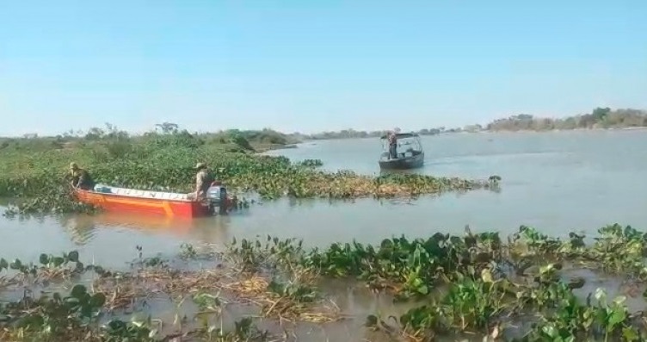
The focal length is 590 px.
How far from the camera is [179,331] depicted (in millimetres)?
5488

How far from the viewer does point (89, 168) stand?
23453mm

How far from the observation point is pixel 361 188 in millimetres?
16594

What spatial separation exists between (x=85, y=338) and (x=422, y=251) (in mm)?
3647

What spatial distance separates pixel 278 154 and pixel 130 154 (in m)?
17.0

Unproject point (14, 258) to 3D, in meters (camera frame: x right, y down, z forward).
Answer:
(-5.04, 1.42, 9.58)

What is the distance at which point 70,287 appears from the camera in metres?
7.15

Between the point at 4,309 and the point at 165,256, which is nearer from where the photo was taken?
the point at 4,309

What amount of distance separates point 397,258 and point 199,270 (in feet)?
8.89

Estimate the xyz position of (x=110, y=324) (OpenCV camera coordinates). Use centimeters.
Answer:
(-186, 134, 514)

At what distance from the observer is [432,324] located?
16.7ft

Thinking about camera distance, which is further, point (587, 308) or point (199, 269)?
point (199, 269)

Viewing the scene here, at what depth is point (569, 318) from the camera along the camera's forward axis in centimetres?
500

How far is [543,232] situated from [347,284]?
16.1 feet

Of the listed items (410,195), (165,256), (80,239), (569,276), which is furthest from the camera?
(410,195)

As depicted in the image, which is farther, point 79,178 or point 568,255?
point 79,178

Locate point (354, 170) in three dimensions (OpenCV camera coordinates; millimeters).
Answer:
(1429, -40, 27484)

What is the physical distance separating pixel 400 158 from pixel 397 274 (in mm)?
18140

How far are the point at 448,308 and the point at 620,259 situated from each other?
130 inches

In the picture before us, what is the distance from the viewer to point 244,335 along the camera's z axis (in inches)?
199

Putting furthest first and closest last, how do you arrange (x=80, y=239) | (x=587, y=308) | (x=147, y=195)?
(x=147, y=195) → (x=80, y=239) → (x=587, y=308)

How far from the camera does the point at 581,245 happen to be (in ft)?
26.1

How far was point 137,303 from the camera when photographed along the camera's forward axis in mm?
6449
